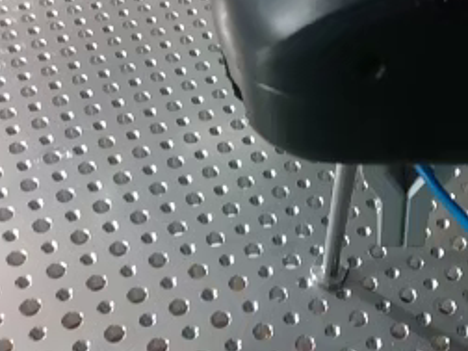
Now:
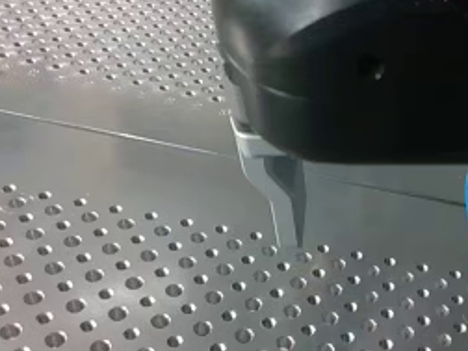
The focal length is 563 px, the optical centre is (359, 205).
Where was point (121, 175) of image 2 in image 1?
out of view
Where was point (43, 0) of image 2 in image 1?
out of view
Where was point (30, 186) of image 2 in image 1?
out of view
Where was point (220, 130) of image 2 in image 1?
out of view
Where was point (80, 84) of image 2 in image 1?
out of view
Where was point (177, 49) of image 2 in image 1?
out of view
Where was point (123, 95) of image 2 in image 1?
out of view
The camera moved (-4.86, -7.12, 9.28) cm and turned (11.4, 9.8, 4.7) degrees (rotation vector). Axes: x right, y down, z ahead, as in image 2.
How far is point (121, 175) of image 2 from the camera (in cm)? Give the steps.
Match in image 1: out of view, so can't triangulate
Depth by eye: about 34.4 cm
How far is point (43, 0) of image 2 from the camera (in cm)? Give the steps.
Match in image 1: out of view, so can't triangulate
Depth by eye: about 50.1 cm
